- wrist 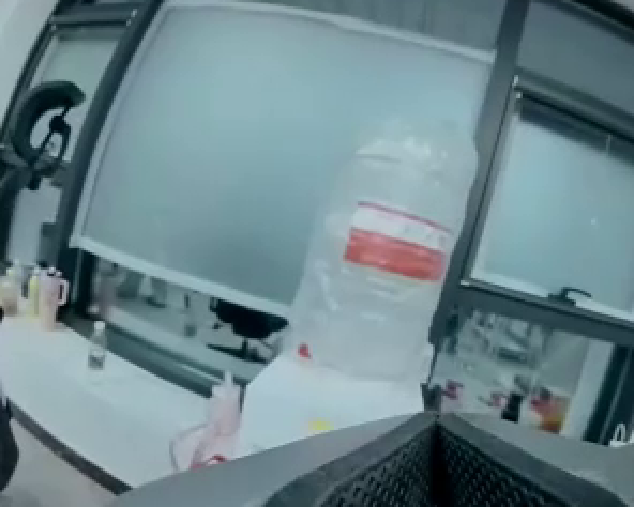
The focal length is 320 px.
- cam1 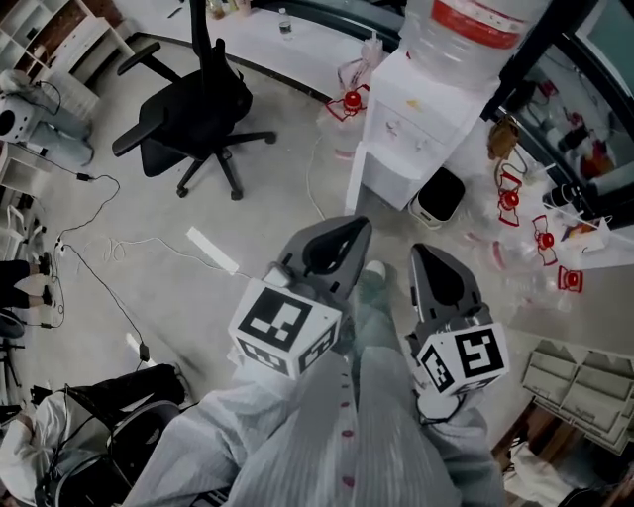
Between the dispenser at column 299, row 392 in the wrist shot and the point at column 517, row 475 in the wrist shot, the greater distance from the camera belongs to the dispenser at column 299, row 392 in the wrist shot.
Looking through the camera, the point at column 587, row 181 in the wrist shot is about 922 mm away.
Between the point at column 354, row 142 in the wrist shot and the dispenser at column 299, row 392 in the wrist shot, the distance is 411 mm.
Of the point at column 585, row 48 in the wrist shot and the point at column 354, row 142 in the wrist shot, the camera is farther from the point at column 585, row 48 in the wrist shot.
